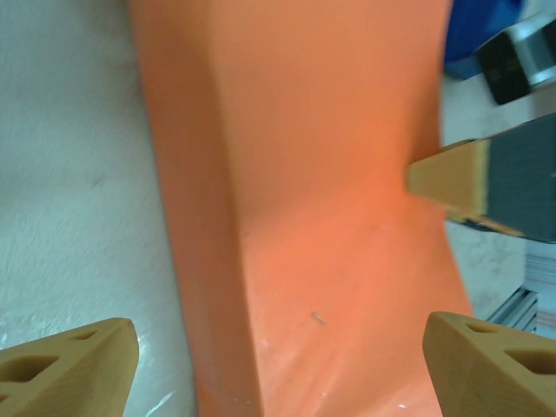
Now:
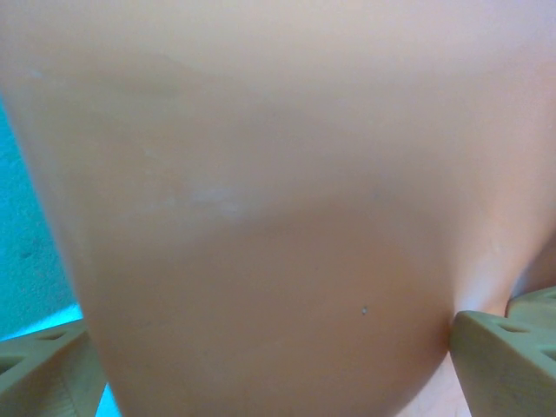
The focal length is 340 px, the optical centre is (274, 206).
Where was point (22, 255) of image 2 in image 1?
[94, 182]
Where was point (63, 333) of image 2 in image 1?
on the gripper
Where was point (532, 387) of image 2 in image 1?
on the gripper
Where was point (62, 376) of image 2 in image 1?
on the gripper
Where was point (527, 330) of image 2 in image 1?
on the gripper
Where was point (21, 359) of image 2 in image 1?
on the gripper
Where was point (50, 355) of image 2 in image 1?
on the gripper
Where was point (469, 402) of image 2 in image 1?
on the gripper
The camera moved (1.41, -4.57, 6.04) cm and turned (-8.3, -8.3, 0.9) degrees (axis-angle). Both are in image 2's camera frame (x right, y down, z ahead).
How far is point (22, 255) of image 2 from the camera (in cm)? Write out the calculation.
Same point in image 1: (94, 182)
Lens distortion: small
With the camera's turn undone = (94, 182) rotated by (8.3, 8.3, -0.9) degrees = (149, 137)
Parallax in x = 149 - 22 = 127 px
Pixels from centre = 149 - 274 = -125 px
Depth = (focal length * move right - pixels from centre * move ahead) / parallax = (340 * 1.41 - (-125) * 6.04) / 127 = (479.4 - (-755)) / 127 = 1234.4 / 127 = 9.7 cm
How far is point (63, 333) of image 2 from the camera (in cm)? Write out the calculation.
Same point in image 1: it moves with the camera, so can't triangulate
Depth by eye ≈ 8.1 cm
